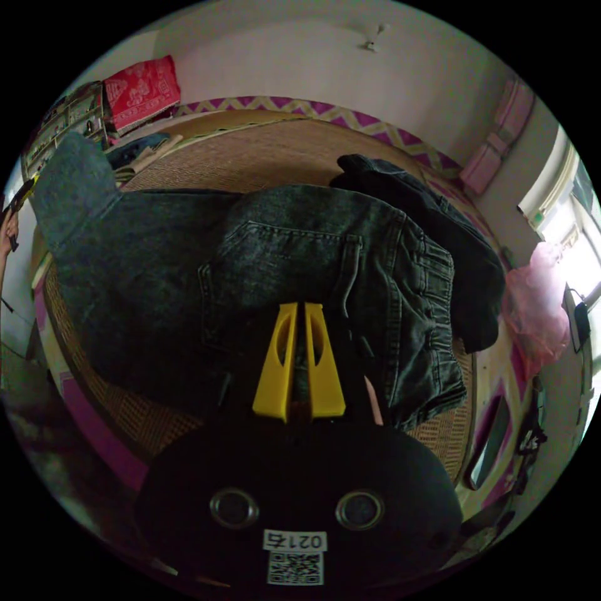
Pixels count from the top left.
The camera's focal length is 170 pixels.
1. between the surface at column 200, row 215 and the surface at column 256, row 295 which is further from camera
The surface at column 200, row 215.
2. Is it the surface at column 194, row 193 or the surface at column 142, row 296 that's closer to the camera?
The surface at column 142, row 296.
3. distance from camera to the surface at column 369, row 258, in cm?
25.4 centimetres.
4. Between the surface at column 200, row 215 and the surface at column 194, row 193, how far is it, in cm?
10.2 centimetres.
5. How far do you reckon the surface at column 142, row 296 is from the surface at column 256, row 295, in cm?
18.5 centimetres.
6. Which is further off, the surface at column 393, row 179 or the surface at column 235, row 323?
The surface at column 393, row 179.
